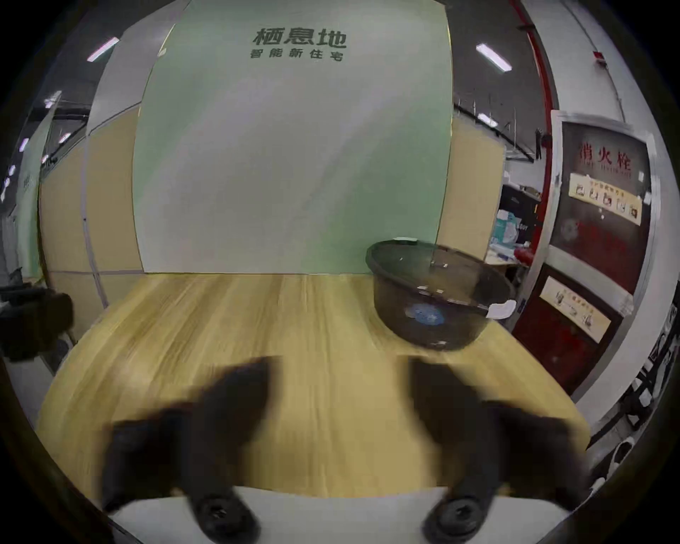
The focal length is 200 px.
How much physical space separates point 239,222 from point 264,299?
0.843ft

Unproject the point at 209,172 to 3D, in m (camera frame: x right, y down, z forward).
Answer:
(-0.399, -0.304, 0.479)

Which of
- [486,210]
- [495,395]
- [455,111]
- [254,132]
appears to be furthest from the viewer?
[486,210]

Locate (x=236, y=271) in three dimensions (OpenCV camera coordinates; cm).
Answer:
(-34.9, -0.4, 62.3)

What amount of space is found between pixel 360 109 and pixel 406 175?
264 millimetres

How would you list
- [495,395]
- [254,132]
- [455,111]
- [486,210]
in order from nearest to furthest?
[495,395] → [254,132] → [455,111] → [486,210]

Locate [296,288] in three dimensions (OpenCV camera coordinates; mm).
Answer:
(-129, 48, 580)

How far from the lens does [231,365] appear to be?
306mm

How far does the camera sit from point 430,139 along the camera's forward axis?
0.549m

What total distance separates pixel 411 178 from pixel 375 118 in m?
0.232

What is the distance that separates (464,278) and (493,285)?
0.389 feet

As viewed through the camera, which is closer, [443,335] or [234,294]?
[443,335]

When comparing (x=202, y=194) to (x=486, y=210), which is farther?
(x=486, y=210)

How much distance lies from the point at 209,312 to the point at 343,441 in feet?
1.367

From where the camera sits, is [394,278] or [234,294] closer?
[394,278]

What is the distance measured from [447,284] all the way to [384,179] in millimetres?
390

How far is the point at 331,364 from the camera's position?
1.129ft

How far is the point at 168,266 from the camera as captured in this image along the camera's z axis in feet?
1.827

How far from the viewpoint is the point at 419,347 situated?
0.391 m

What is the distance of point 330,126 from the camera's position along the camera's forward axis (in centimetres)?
49.8

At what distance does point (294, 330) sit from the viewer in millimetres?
417

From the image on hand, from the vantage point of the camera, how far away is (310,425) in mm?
230

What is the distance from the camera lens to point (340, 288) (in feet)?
1.974
